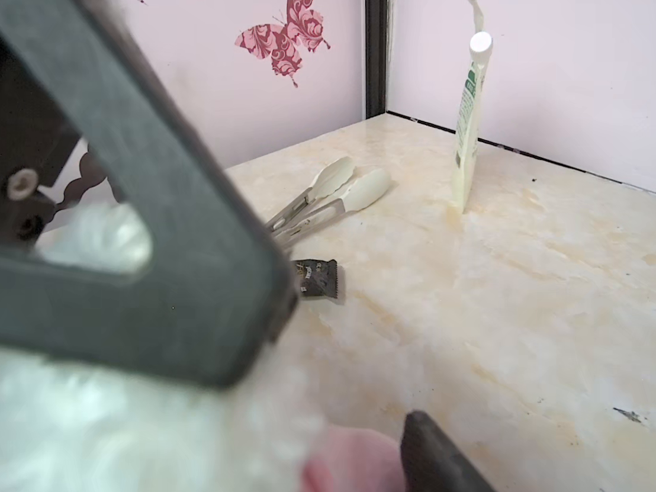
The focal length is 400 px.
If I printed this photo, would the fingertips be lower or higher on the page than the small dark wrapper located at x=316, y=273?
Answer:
In the photo, the fingertips appear lower than the small dark wrapper located at x=316, y=273.
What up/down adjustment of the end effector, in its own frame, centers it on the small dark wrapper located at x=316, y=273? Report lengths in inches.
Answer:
The gripper should go 5.3 inches down.
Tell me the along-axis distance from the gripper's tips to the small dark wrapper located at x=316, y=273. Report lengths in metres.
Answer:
About 0.252 metres.
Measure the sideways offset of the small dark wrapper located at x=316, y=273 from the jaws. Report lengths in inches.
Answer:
Estimate: 1.7 inches right.
